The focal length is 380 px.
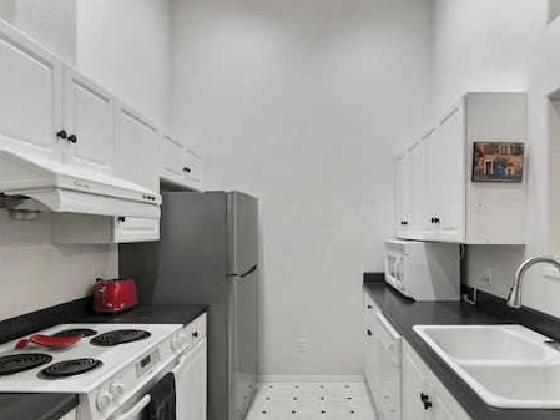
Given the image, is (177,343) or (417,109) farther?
(417,109)

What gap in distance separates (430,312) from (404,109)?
82.3 inches

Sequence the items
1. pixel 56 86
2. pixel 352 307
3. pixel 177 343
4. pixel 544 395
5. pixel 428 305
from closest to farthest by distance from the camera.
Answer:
pixel 544 395 < pixel 56 86 < pixel 177 343 < pixel 428 305 < pixel 352 307

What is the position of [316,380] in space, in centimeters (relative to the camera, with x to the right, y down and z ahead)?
(35, 162, 353)

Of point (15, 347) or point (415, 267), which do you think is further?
point (415, 267)

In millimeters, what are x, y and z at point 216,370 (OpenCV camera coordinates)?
(-428, 1107, 2628)

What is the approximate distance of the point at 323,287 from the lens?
358 centimetres

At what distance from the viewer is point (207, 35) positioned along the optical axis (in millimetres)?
3781

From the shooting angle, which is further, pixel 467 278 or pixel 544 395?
pixel 467 278

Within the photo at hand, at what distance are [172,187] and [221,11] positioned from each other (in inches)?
70.0

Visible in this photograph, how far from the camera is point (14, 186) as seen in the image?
132 cm

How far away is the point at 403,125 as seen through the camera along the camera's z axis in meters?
3.60

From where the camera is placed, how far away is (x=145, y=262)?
275cm

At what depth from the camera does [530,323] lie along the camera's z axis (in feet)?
6.06

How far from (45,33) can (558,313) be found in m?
2.82

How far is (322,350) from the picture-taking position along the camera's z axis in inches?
140

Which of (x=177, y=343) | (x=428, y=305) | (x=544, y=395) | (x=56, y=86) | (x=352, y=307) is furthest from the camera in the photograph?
(x=352, y=307)

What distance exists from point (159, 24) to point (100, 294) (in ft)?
7.93

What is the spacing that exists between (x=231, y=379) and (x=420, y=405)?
144 centimetres

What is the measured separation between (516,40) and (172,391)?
264cm

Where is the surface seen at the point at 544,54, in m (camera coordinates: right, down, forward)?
(1.32, -0.77, 1.81)

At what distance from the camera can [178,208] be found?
8.89ft

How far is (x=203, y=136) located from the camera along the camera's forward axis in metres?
3.75
